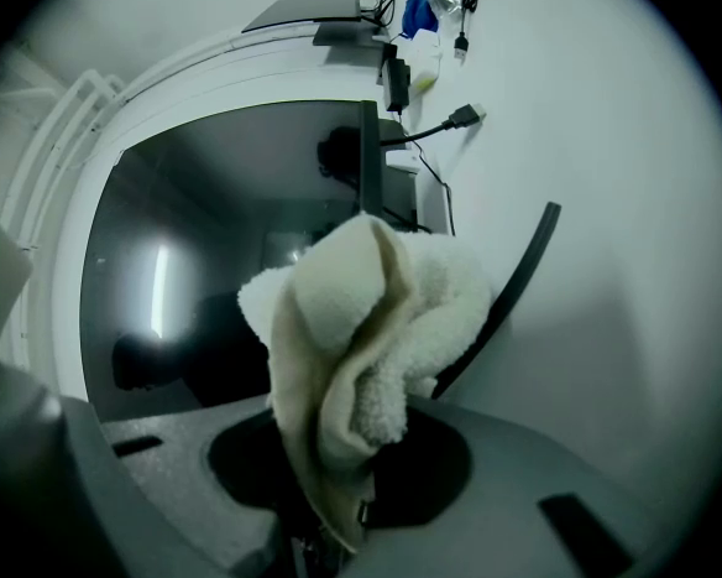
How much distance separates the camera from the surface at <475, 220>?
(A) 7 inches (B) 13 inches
(A)
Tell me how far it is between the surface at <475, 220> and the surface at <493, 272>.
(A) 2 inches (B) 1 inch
(A)
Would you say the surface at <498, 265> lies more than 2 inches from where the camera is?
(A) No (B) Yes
(B)
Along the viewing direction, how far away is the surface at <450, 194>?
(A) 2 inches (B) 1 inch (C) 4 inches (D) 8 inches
(D)
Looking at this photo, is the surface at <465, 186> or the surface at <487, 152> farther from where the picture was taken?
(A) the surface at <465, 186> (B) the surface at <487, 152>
(A)
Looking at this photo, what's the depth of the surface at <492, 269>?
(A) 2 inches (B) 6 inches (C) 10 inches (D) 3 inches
(B)
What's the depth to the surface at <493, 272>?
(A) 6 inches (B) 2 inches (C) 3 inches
(A)
